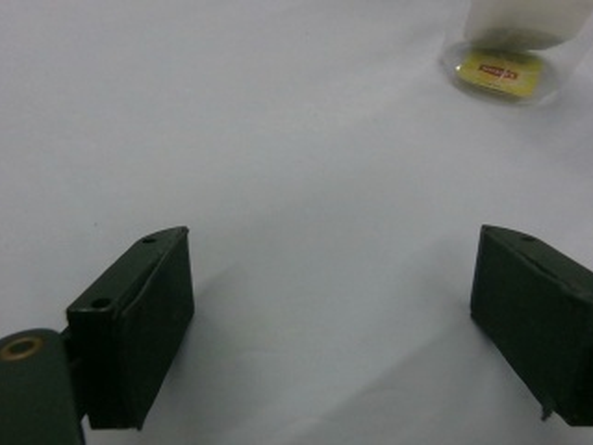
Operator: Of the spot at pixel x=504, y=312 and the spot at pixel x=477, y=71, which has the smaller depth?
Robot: spot at pixel x=504, y=312
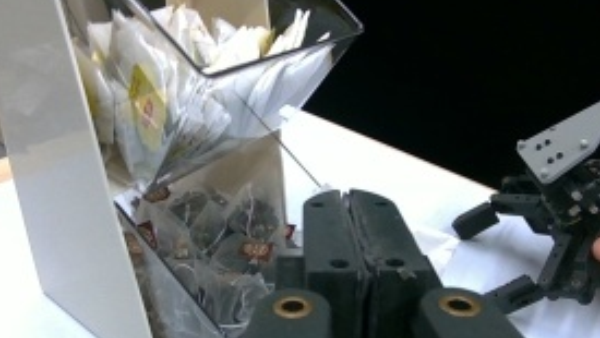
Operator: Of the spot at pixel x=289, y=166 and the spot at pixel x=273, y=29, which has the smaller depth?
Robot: spot at pixel x=273, y=29
